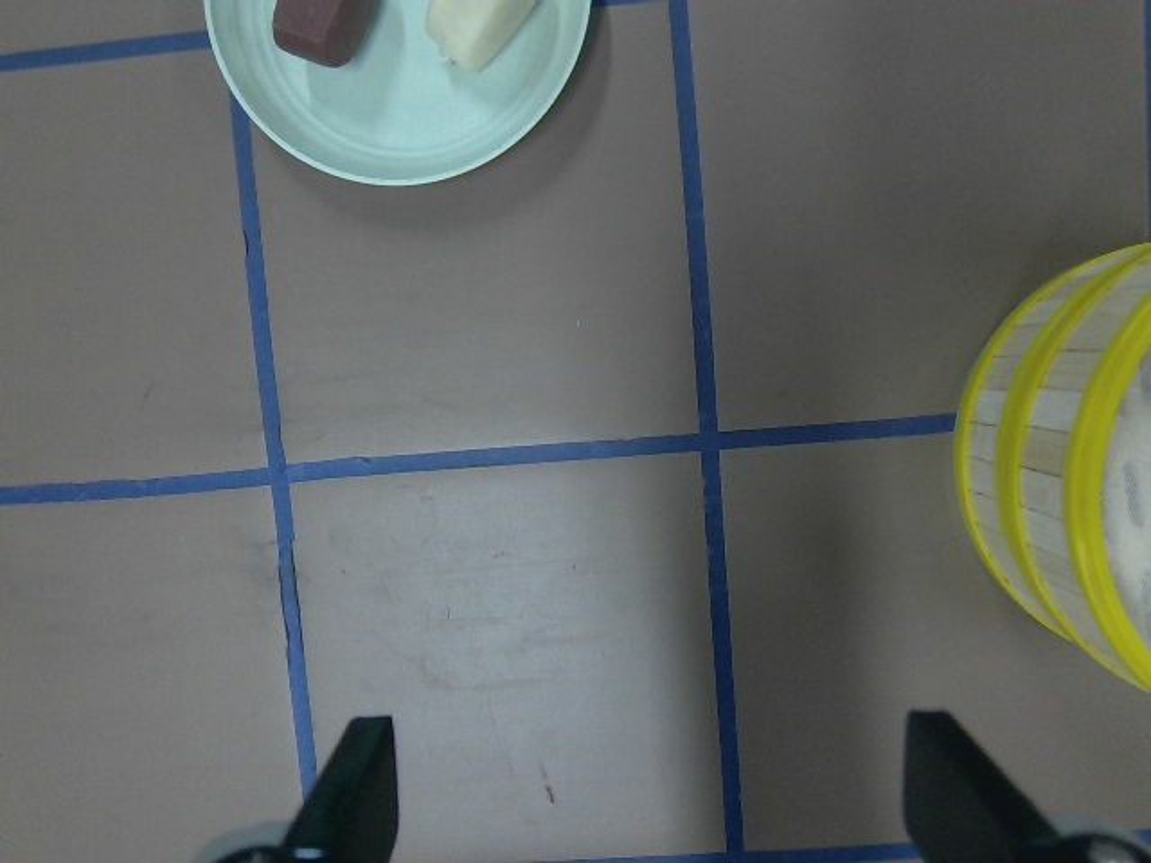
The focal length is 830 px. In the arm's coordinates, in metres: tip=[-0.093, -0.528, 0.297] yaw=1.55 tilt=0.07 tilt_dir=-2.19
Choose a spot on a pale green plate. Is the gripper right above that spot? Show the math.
Pale green plate: pixel (392, 117)
Spot straight below the gripper: (634, 502)
Gap right in the picture ≈ -0.127 m
Gap up in the picture ≈ 0.208 m
Picture right, in the arm's axes = (cos(yaw), sin(yaw)) = (cos(1.55), sin(1.55)) = (0.021, 1.000)
Picture up, in the arm's axes = (-sin(yaw), cos(yaw)) = (-1.000, 0.021)
Move = gap right × picture right + gap up × picture up = -0.127 × (0.021, 1.000) + 0.208 × (-1.000, 0.021) = (-0.211, -0.123) m
Goal = tip + move = (-0.093, -0.528) + (-0.211, -0.123) = (-0.304, -0.651) m
Distance to move = √((-0.211)² + (-0.123)²) = 0.244 m
Lined up (within 0.02 m)? 0.244 ≥ 0.02, so no
